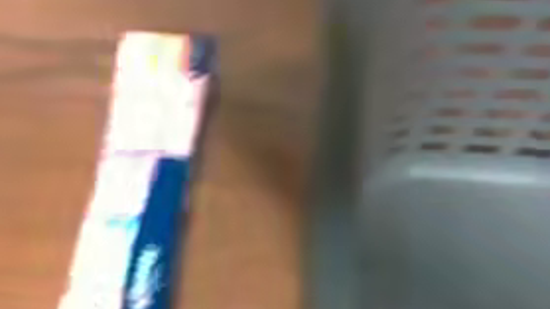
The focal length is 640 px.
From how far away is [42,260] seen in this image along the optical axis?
0.50 m

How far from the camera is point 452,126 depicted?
0.47 m

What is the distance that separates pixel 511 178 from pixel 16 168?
1.305 feet

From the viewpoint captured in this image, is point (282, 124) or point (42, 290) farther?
point (282, 124)

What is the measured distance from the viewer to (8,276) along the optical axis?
1.624ft

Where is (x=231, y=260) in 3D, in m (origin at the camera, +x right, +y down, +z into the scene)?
(-0.036, 0.085, 0.508)

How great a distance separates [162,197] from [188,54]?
0.416ft

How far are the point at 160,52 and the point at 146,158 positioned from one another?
0.10 meters

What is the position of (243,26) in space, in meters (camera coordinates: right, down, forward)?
(-0.032, -0.117, 0.601)

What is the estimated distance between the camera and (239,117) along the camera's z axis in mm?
562

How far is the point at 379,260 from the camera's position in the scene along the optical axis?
18.75 inches

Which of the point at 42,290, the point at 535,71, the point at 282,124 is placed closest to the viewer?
the point at 535,71

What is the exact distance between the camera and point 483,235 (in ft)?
1.61

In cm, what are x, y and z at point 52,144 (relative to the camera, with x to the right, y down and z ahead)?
(-19.7, -0.9, 54.6)

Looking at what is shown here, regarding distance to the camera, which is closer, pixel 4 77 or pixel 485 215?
pixel 485 215

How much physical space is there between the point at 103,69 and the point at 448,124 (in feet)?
0.99

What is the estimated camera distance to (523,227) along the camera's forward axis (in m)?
0.49

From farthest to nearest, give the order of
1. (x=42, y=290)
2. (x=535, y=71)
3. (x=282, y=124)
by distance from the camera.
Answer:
1. (x=282, y=124)
2. (x=42, y=290)
3. (x=535, y=71)

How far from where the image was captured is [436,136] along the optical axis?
0.48 m

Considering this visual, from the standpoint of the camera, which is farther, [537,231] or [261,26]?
[261,26]

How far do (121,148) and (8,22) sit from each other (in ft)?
0.73

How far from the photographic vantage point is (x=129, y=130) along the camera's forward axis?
49.0 centimetres

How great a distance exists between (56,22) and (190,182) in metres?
0.23
